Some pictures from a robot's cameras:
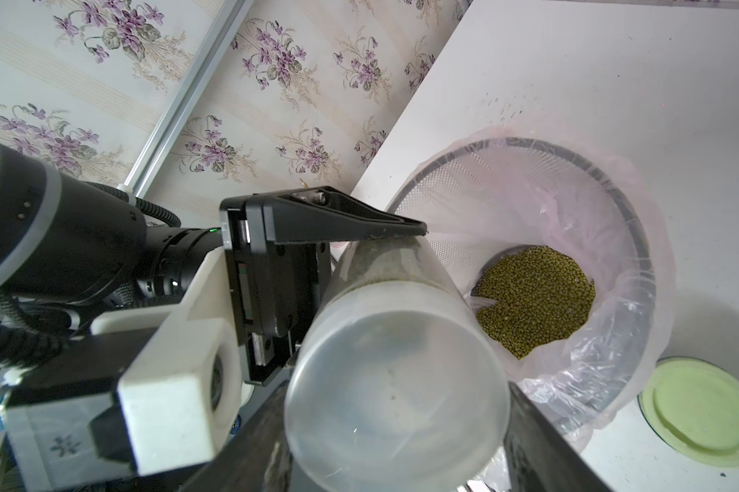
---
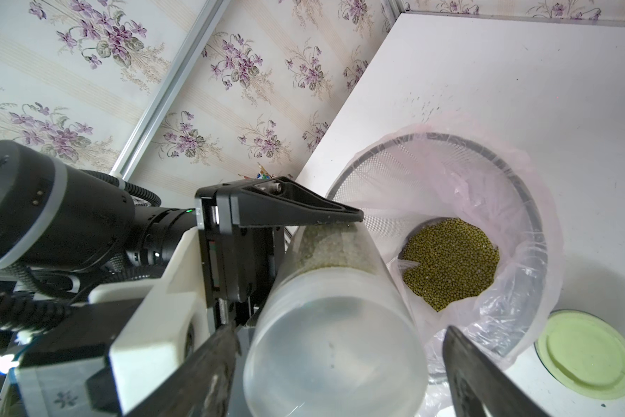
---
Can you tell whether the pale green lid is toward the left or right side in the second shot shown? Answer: Right.
